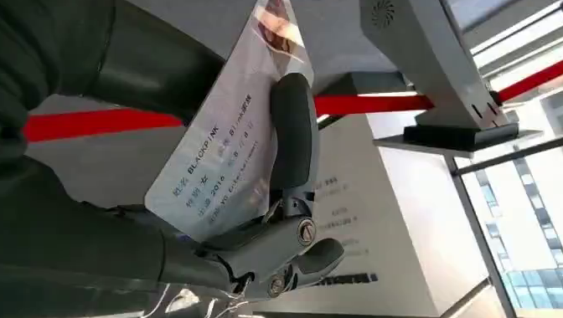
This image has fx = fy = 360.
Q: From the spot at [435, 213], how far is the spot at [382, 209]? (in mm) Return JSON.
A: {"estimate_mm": 544}
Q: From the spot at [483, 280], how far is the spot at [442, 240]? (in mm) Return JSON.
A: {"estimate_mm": 676}
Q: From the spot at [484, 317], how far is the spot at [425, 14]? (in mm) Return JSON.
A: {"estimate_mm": 3125}
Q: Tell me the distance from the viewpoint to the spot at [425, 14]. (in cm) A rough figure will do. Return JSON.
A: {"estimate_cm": 114}
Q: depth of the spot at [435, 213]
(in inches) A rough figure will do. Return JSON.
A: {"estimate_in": 129}
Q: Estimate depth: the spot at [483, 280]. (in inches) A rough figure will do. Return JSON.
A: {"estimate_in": 134}
